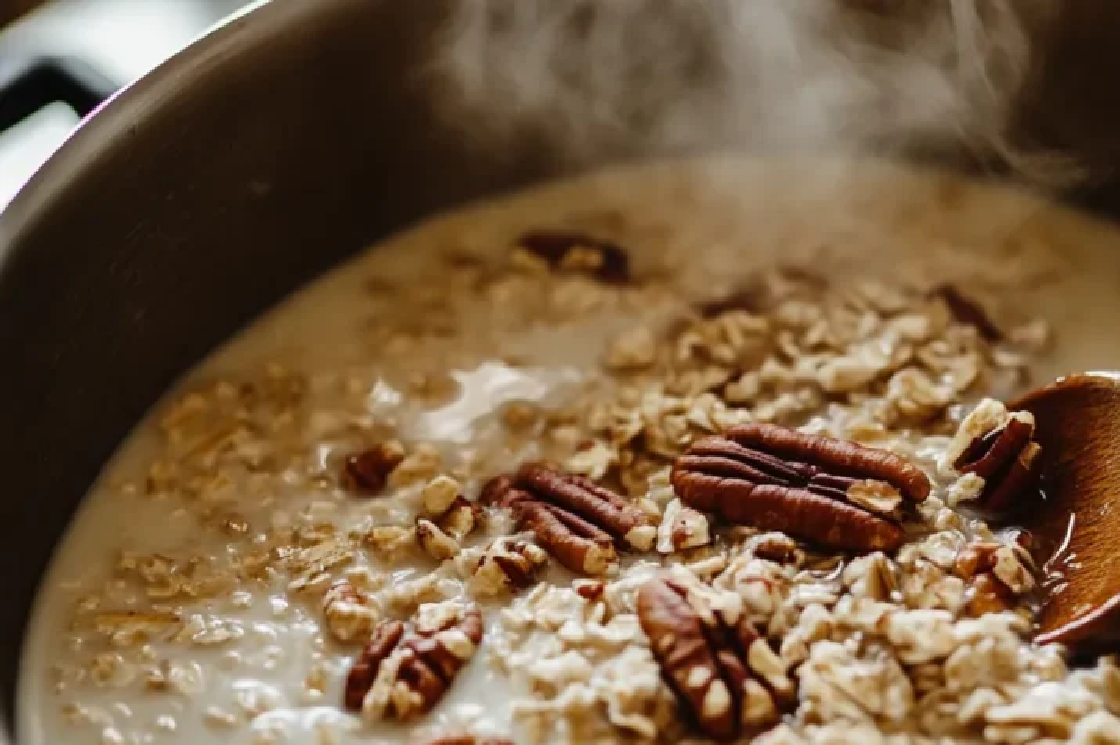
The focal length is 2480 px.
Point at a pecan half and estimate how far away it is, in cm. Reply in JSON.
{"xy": [802, 484], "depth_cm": 33.0}
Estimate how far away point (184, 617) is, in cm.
32.5
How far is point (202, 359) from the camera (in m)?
0.369
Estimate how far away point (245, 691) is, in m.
0.314
